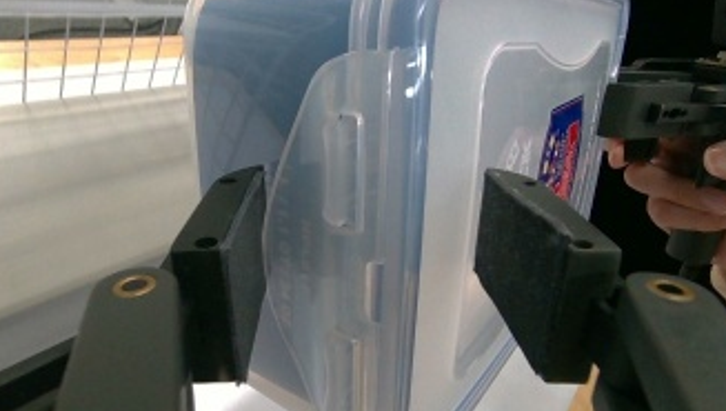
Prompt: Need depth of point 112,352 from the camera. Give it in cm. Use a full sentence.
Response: Relative to the camera, point 112,352 sits at a depth of 5.9cm.

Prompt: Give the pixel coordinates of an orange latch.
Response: The camera can't see the orange latch from here.

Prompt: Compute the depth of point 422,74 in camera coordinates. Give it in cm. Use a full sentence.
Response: Point 422,74 is at a depth of 9.2cm.

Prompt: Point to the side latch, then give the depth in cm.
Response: 334,252, 10.8cm

